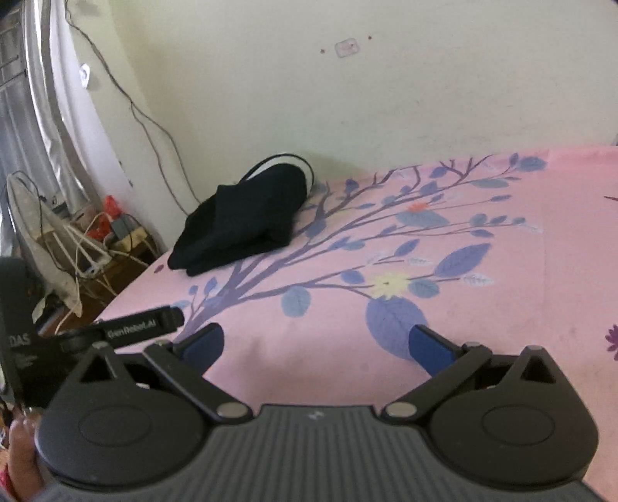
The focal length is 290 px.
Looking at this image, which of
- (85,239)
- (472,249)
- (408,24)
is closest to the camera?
(472,249)

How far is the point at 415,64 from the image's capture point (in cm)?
29.5

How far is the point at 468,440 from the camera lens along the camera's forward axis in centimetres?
4.3

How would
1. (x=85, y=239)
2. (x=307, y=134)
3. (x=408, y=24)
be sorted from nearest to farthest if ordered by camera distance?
(x=408, y=24) < (x=307, y=134) < (x=85, y=239)

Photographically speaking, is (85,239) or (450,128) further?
(85,239)

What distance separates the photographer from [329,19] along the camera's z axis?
30.4cm

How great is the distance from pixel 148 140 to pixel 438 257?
74.2cm

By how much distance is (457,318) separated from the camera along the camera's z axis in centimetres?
16.0

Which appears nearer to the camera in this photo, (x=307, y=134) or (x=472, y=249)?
(x=472, y=249)

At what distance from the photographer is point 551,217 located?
0.618 ft

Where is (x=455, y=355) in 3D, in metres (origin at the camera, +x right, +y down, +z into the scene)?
(0.047, 0.033, 0.088)

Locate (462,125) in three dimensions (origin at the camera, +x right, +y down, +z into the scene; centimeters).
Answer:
(18.5, -17.3, 31.1)

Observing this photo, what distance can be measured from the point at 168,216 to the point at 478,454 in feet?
2.971

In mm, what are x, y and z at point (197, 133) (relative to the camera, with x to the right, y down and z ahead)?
(-272, -285, 562)

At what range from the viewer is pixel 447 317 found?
164 mm

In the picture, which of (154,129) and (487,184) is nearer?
(487,184)

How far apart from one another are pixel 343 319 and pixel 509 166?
27.1 cm

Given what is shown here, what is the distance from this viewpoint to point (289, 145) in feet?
1.579

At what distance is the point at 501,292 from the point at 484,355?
0.344 ft

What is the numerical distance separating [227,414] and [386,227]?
25.7cm

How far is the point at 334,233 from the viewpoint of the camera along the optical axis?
0.320 metres

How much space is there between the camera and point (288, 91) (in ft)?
1.356

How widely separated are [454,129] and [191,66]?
1.687 feet
